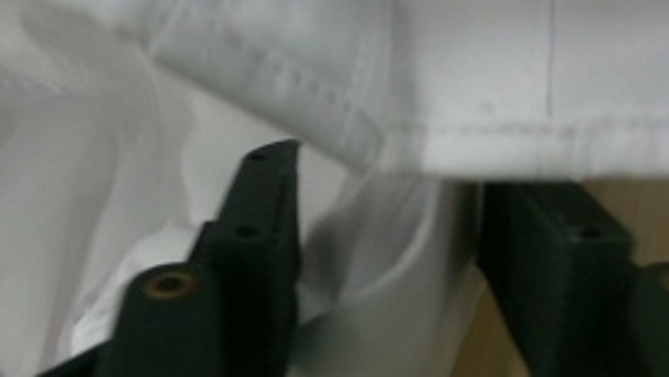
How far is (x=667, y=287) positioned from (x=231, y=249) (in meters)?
0.053

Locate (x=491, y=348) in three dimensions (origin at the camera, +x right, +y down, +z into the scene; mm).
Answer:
(30, 31, 113)

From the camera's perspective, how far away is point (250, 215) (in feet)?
0.274

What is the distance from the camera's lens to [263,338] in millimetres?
77

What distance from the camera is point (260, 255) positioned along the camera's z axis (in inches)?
2.97

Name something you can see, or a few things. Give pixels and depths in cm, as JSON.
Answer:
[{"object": "stitched hem", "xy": [287, 81], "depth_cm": 7.1}]

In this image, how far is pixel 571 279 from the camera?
2.80 inches

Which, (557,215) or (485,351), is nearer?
(557,215)

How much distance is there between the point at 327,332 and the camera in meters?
0.086

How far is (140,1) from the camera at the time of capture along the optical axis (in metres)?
0.068

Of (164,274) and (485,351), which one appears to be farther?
(485,351)

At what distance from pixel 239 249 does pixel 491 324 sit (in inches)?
2.21

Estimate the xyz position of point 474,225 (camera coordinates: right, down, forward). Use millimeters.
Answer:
(24, 6, 98)

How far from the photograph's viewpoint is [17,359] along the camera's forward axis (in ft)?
0.655

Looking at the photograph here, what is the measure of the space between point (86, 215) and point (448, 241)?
0.157 m

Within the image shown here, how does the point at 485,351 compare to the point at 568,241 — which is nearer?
the point at 568,241

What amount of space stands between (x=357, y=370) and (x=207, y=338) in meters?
0.035

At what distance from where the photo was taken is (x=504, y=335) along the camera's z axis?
113 millimetres
